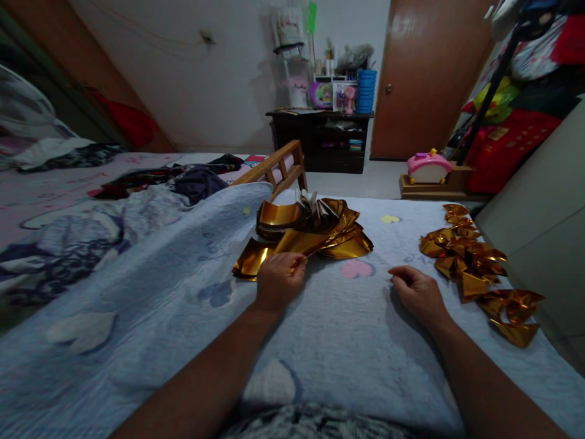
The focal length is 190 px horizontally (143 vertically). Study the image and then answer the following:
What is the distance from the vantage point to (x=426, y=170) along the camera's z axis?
37.18 inches

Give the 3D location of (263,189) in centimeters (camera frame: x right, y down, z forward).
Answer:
(-9.8, -14.9, 75.1)

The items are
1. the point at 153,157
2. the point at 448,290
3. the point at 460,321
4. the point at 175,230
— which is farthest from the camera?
the point at 153,157

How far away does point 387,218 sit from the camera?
0.523m

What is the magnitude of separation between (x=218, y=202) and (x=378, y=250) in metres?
0.460

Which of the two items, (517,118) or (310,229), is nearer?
(310,229)

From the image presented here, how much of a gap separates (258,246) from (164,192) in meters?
0.365

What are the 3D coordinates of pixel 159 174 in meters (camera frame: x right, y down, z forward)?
(-0.567, -0.269, 1.026)

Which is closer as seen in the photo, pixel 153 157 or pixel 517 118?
pixel 517 118

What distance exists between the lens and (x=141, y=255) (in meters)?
0.427

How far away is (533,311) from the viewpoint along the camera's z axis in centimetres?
23.8

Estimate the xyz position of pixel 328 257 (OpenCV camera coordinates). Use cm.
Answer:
(8.6, 11.8, 44.4)

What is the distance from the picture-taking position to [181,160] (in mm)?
1324

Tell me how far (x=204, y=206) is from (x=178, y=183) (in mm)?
193

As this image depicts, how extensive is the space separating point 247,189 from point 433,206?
0.612 meters

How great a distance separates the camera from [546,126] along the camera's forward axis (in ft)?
1.790

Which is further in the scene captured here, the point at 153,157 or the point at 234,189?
the point at 153,157

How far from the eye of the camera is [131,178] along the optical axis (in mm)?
1001

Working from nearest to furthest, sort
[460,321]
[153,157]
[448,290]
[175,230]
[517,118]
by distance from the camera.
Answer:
[460,321] → [448,290] → [175,230] → [517,118] → [153,157]

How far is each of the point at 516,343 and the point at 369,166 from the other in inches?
96.60

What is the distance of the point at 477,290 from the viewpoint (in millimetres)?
282

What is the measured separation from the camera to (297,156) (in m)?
1.172

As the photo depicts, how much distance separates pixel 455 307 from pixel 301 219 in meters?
0.409
